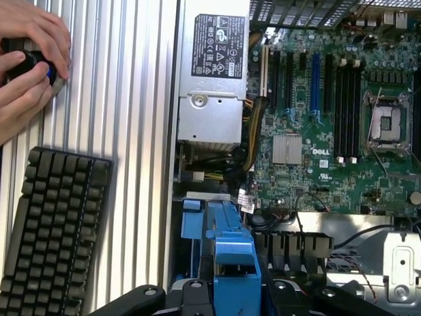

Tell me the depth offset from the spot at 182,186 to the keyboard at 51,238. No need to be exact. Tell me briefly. 8 centimetres behind.
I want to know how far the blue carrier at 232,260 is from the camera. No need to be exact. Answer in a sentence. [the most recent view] The blue carrier at 232,260 sits about 12 centimetres away.
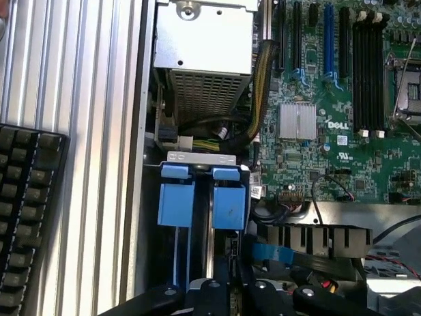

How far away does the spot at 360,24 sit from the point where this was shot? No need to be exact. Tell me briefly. Maybe 34 centimetres.
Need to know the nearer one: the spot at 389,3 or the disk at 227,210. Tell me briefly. The disk at 227,210, it seems.
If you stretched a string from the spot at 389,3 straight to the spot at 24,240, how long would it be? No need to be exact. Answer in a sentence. I get 52 centimetres.
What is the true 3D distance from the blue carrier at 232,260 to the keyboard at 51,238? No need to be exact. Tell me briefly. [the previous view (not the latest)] approx 36 centimetres
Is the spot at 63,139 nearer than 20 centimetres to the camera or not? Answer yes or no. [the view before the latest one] no
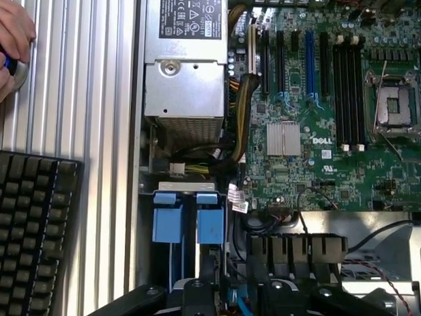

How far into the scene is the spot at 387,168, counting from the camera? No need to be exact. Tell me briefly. 35 centimetres.
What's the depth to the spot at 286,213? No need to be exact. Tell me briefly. 34 centimetres.
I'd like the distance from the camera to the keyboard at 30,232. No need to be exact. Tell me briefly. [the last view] 32 centimetres.
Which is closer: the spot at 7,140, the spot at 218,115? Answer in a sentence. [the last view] The spot at 218,115 is closer.
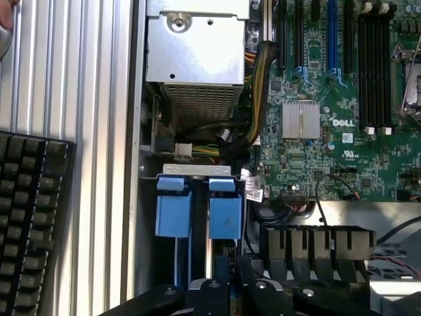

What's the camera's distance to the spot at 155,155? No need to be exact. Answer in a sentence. It's 20 centimetres away.
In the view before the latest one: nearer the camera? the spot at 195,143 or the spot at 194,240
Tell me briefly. Going with the spot at 194,240.
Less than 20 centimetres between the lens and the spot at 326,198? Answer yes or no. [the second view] no
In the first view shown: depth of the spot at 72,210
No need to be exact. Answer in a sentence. I'd say 39 centimetres.
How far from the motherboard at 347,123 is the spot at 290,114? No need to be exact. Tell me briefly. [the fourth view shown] Around 7 centimetres.
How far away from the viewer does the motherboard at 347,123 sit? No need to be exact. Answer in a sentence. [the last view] The depth is 32 centimetres.
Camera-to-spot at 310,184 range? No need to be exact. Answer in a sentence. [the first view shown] It's roughly 41 centimetres from the lens.
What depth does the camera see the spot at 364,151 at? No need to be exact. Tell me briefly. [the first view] Roughly 41 centimetres.
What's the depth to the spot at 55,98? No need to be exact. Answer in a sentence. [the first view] I'd say 43 centimetres.
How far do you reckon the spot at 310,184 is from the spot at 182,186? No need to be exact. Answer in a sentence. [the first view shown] I'd say 21 centimetres.
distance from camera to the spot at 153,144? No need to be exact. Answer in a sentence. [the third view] The depth is 23 centimetres.
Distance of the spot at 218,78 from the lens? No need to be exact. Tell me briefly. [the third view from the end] 18 centimetres from the camera.
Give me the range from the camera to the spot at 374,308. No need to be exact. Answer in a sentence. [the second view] It's 23 centimetres away.
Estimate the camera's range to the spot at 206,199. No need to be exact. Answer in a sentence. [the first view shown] I'd say 27 centimetres.
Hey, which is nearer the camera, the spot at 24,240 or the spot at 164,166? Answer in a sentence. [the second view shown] It's the spot at 164,166.
